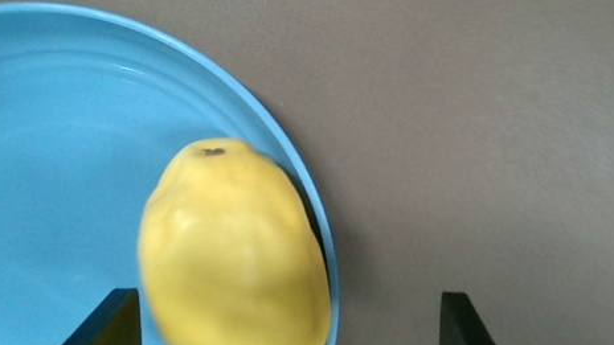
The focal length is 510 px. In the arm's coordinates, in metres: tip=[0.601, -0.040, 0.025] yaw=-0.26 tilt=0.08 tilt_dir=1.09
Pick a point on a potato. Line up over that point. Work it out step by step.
Potato: at (236, 275)
Where the gripper would land: (295, 304)
Error right in the picture ≈ -0.016 m
Error up in the picture ≈ 0.016 m
Picture right, in the arm's axes = (cos(yaw), sin(yaw)) = (cos(-0.26), sin(-0.26)) = (0.966, -0.257)
Picture up, in the arm's axes = (-sin(yaw), cos(yaw)) = (0.257, 0.966)
Move = error right × picture right + error up × picture up = -0.016 × (0.966, -0.257) + 0.016 × (0.257, 0.966) = (-0.011, 0.020) m
Goal = tip + move = (0.601, -0.040) + (-0.011, 0.020) = (0.590, -0.020) m
Length of the move = √((-0.011)² + 0.020²) = 0.023 m
Lined up already (within 0.02 m)? 0.023 ≥ 0.02, so no
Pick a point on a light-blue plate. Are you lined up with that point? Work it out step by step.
Light-blue plate: at (21, 183)
Where the gripper would land: (295, 304)
Error right in the picture ≈ -0.102 m
Error up in the picture ≈ 0.036 m
Picture right, in the arm's axes = (cos(yaw), sin(yaw)) = (cos(-0.26), sin(-0.26)) = (0.966, -0.257)
Picture up, in the arm's axes = (-sin(yaw), cos(yaw)) = (0.257, 0.966)
Move = error right × picture right + error up × picture up = -0.102 × (0.966, -0.257) + 0.036 × (0.257, 0.966) = (-0.089, 0.061) m
Goal = tip + move = (0.601, -0.040) + (-0.089, 0.061) = (0.512, 0.021) m
Length of the move = √((-0.089)² + 0.061²) = 0.108 m
Lined up (within 0.02 m)? 0.108 ≥ 0.02, so no
